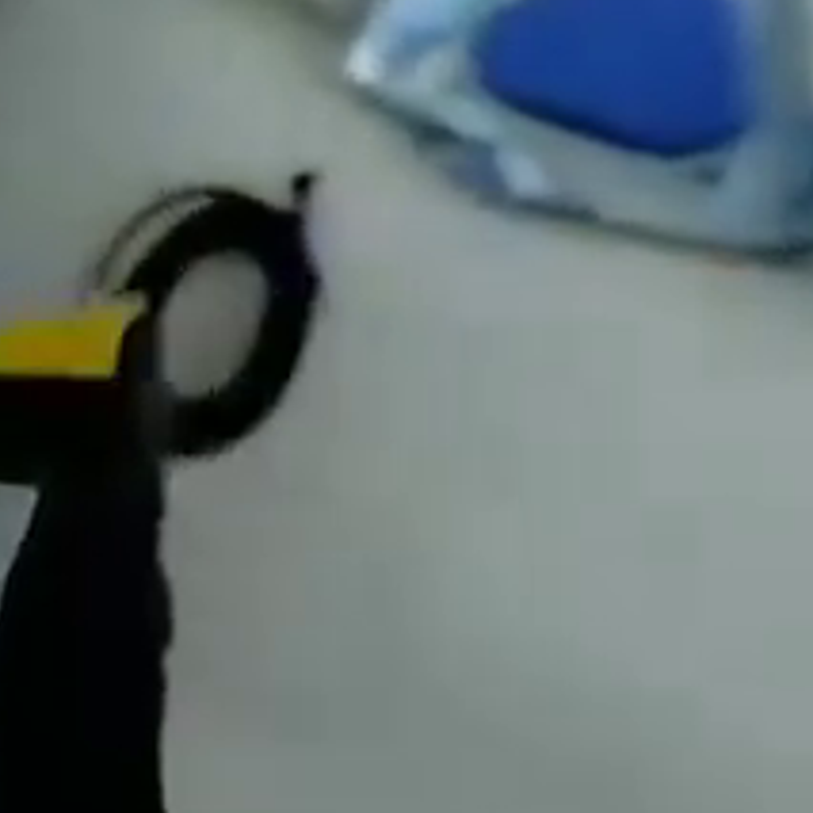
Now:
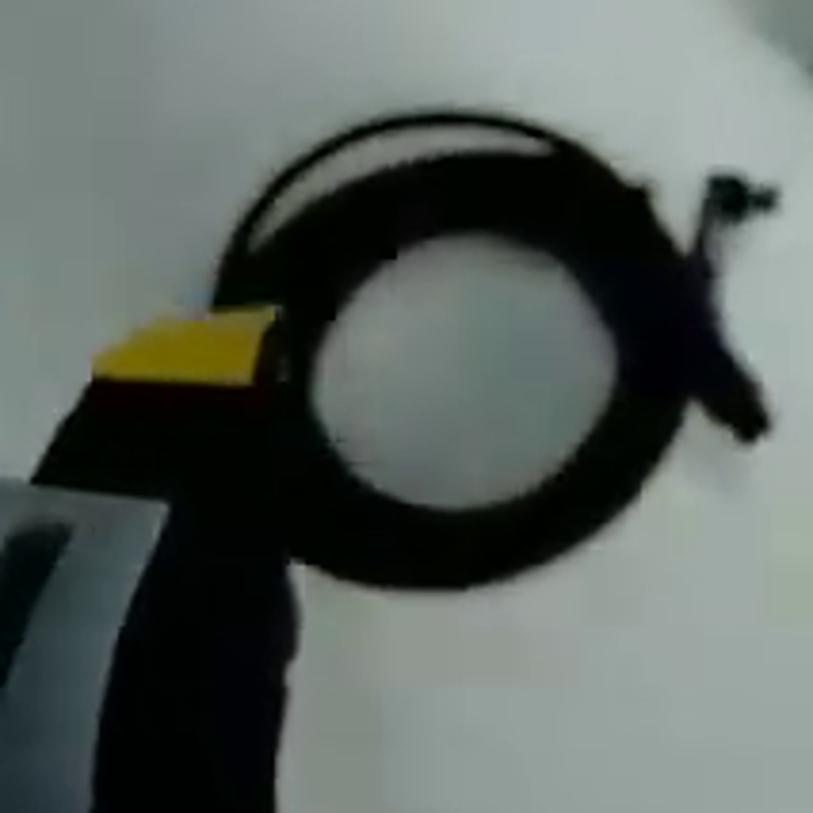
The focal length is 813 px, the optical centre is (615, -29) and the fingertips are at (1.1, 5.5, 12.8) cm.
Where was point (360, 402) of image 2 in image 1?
[169, 361]
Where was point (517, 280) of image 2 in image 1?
[222, 272]
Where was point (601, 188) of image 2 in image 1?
[250, 209]
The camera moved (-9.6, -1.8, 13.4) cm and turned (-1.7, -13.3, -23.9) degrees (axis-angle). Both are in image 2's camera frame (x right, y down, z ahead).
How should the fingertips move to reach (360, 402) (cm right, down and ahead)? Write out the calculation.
Match in image 1: (169, 361)
Lens distortion: significant, but it mostly cancels in the depth
With the camera's turn undone = (169, 361) rotated by (1.7, 13.3, 23.9) degrees = (292, 141)
Disparity in y = 141 - 402 = -261 px
Pixels from centre = 141 - (-29) = 170 px
Depth = (focal length * move down - pixels from centre * move ahead) / disparity = (813 * (-1.8) - 170 * 13.4) / (-261) = (-1463.4 - 2278) / (-261) = -3741.4 / (-261) = 14.3 cm
Right of the camera: about -5.2 cm
Down from the camera: about 8.8 cm
From the fingertips = (right, down, depth) - fingertips = (-5.2, 8.8, 14.3) - (1.1, 5.5, 12.8) = (-6.3, 3.3, 1.5) cm
Between the fingers? no
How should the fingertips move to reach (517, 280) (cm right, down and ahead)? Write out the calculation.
Match in image 1: (222, 272)
Lens distortion: significant, but it mostly cancels in the depth
With the camera's turn undone = (222, 272) rotated by (1.7, 13.3, 23.9) degrees = (360, 90)
Disparity in y = 90 - 280 = -190 px
Pixels from centre = 90 - (-29) = 119 px
Depth = (focal length * move down - pixels from centre * move ahead) / disparity = (813 * (-1.8) - 119 * 13.4) / (-190) = (-1463.4 - 1594.6) / (-190) = -3058 / (-190) = 16.1 cm
Right of the camera: about -2.1 cm
Down from the camera: about 6.5 cm
From the fingertips = (right, down, depth) - fingertips = (-2.1, 6.5, 16.1) - (1.1, 5.5, 12.8) = (-3.2, 1.0, 3.3) cm
Between the fingers? no
